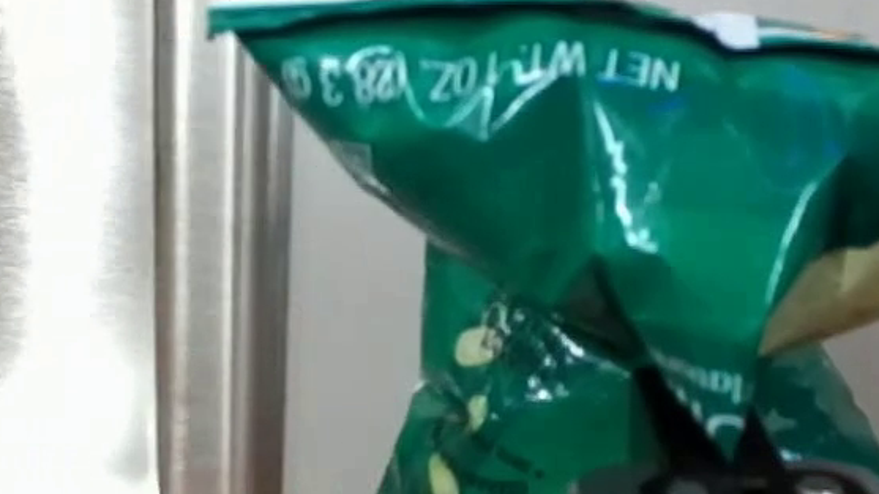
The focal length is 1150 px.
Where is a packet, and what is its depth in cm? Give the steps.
Location: (710, 185)
Opposite edges: (651, 365), (713, 14)
Size in the image = sqrt((713 - 651)^2 + (365 - 14)^2) = 356 px
Physical size: about 4.3 cm
Depth = focal length * physical size / size in the image = 1150 * 4.3 / 356 = 13.9 cm
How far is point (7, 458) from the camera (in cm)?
42.8
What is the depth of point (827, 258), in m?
0.143
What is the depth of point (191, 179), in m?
0.288
